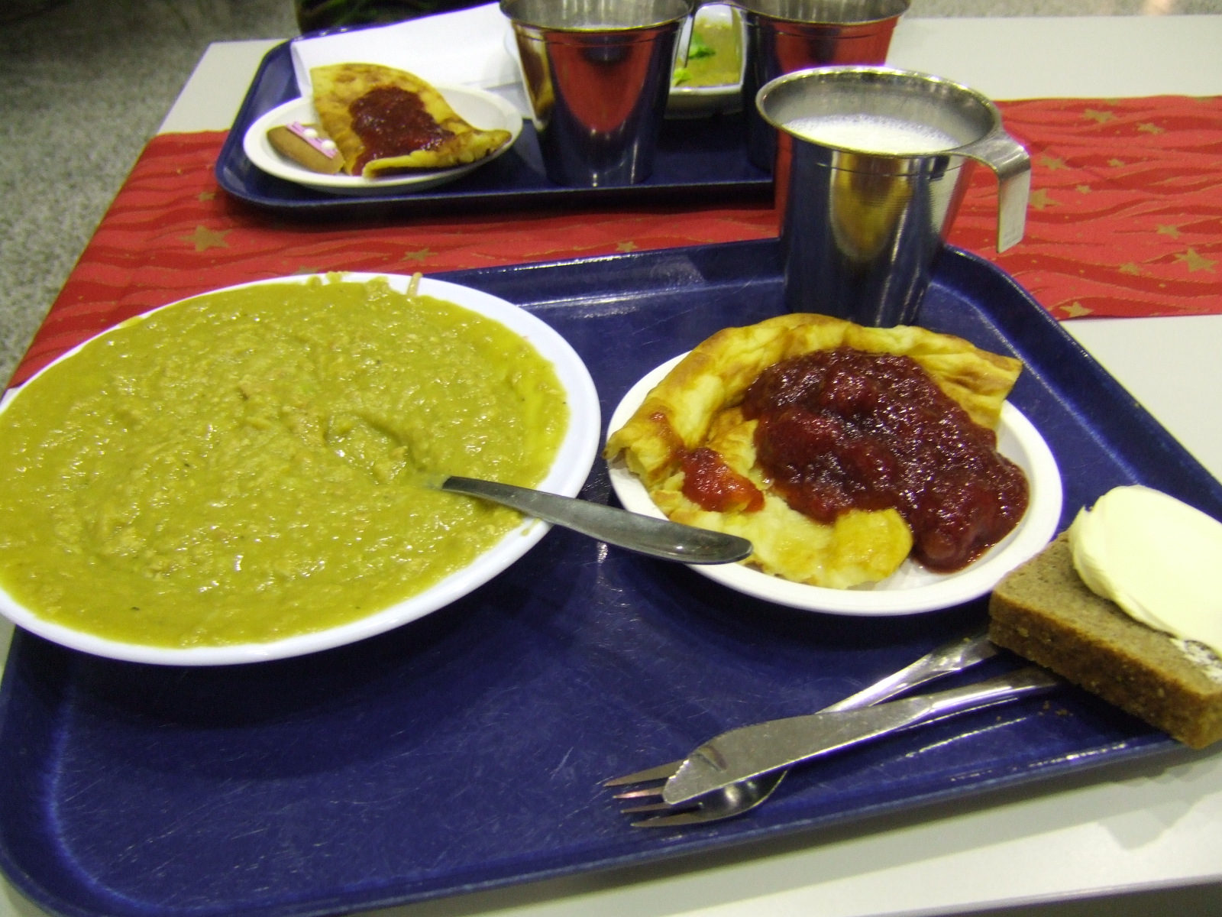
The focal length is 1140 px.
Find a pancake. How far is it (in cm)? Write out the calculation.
Position in the image: (733, 442)
Edges: (609, 456), (1005, 397)
Apparent size = sqrt((1005 - 609)^2 + (456 - 397)^2) = 400 px
Real size: about 16.4 cm
Distance from the camera = focal length * real size / apparent size = 1140 * 16.4 / 400 = 46.7 cm
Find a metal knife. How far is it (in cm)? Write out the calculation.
Position in the image: (835, 733)
Edges: (663, 788), (1051, 674)
Apparent size = sqrt((1051 - 663)^2 + (788 - 674)^2) = 404 px
Real size: about 13.1 cm
Distance from the camera = focal length * real size / apparent size = 1140 * 13.1 / 404 = 37.0 cm
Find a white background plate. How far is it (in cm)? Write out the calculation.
Position in the image: (908, 575)
Edges: (622, 501), (1048, 542)
Apparent size = sqrt((1048 - 622)^2 + (542 - 501)^2) = 428 px
Real size: about 15.8 cm
Distance from the camera = focal length * real size / apparent size = 1140 * 15.8 / 428 = 42.1 cm
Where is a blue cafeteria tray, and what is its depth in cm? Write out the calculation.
Position in the image: (504, 179)
Edges: (220, 159), (767, 174)
Apparent size = sqrt((767 - 220)^2 + (174 - 159)^2) = 547 px
Real size: about 34.0 cm
Distance from the camera = focal length * real size / apparent size = 1140 * 34.0 / 547 = 70.9 cm
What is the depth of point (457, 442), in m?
0.445
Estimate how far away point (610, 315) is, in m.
0.578
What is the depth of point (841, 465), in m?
0.443
